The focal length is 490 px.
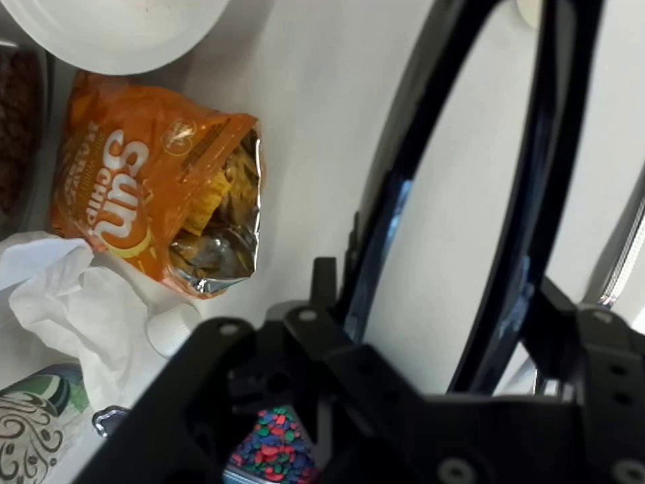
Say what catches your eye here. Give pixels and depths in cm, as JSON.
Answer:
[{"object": "orange chip bag", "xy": [154, 182], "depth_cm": 24.1}]

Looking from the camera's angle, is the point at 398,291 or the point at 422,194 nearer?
the point at 422,194

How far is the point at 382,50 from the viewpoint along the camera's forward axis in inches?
11.09

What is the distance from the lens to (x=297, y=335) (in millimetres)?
115

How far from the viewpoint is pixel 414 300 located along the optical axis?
12.47 inches

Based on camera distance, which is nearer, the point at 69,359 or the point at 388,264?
the point at 388,264

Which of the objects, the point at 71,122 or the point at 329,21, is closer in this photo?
the point at 329,21

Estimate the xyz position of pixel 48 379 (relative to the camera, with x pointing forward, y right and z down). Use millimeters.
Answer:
(365, -201, 101)

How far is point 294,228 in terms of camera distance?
1.062 feet

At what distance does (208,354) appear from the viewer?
0.348 ft

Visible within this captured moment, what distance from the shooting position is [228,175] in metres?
0.296

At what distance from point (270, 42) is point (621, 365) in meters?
0.262

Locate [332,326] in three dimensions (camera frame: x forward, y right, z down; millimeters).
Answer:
(118, 2, 20)

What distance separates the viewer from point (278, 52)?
29.6 cm

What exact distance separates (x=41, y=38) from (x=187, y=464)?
10.72 inches

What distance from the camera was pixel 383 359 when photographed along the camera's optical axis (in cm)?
9.8

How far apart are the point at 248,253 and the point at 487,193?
14.7 cm

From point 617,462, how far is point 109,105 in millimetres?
282
